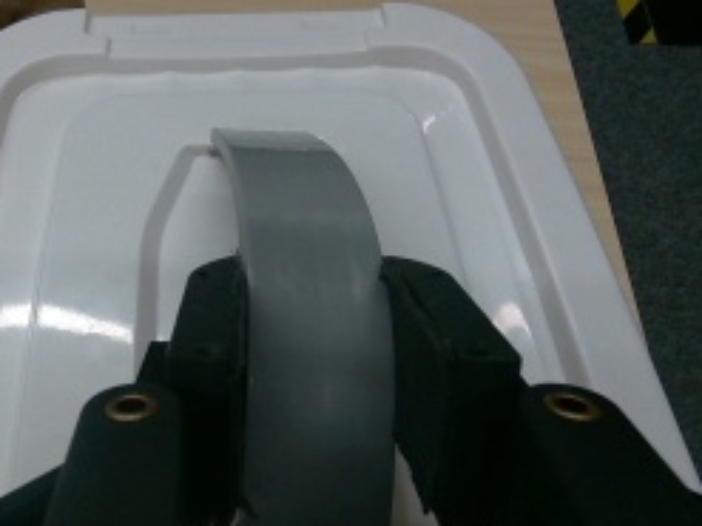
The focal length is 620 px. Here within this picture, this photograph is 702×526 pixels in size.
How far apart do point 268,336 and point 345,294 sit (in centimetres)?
1.4

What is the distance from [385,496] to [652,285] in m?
1.01

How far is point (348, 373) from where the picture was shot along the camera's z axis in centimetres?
8.9

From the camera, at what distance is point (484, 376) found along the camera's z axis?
2.95 inches

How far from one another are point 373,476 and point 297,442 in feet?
0.04

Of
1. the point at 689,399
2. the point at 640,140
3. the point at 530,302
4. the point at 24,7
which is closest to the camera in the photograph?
the point at 530,302

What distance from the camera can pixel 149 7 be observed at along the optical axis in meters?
0.29

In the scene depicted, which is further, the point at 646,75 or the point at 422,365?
the point at 646,75

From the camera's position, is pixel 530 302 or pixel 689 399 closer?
pixel 530 302

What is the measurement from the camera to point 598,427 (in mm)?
70

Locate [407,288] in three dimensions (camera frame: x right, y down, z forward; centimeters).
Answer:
(0.8, 0.4, 9.3)

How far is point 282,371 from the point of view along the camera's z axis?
3.45 inches

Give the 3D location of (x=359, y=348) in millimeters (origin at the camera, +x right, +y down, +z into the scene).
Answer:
(1, 12, 91)

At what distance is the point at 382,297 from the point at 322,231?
0.054 feet

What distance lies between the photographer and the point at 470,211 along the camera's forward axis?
193 mm

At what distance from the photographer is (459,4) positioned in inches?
12.00

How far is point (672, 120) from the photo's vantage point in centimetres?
117.0
